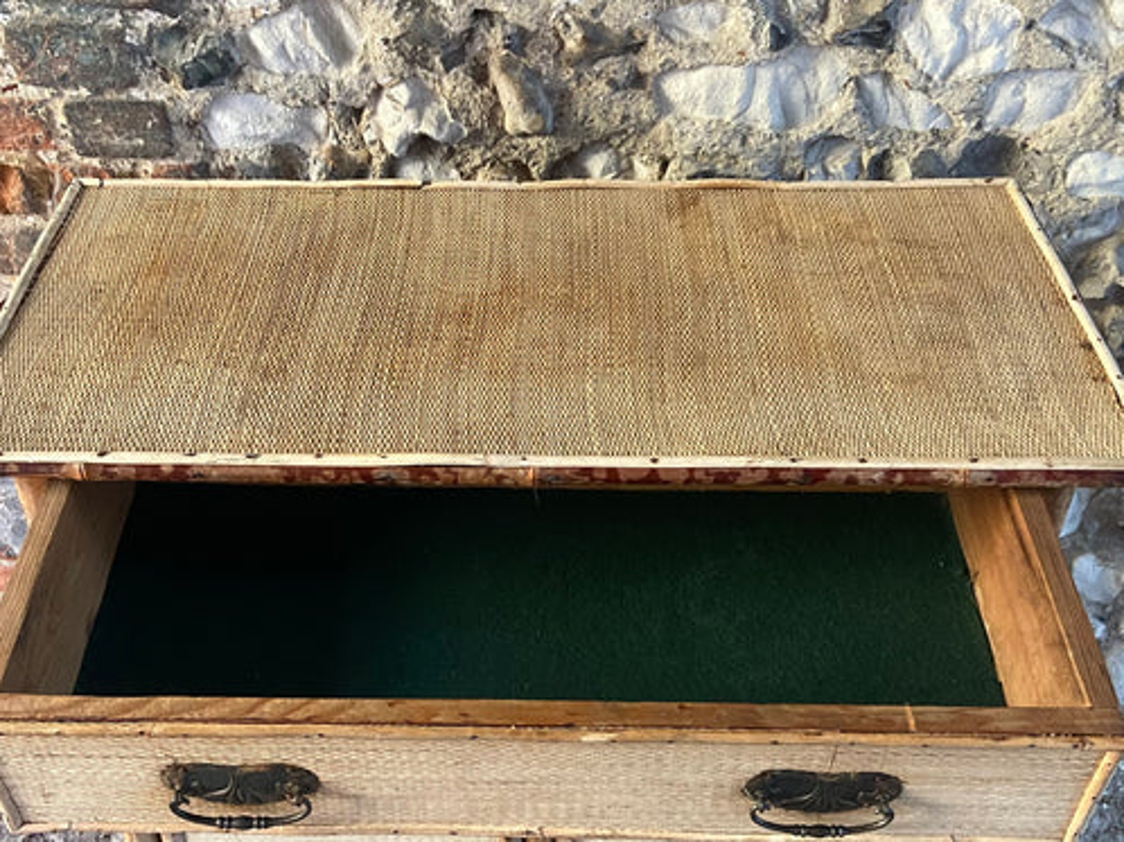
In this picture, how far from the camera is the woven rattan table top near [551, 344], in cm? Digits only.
137
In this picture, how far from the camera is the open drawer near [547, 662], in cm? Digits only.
141
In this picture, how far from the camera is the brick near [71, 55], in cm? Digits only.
154
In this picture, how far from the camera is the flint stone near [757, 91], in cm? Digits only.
155
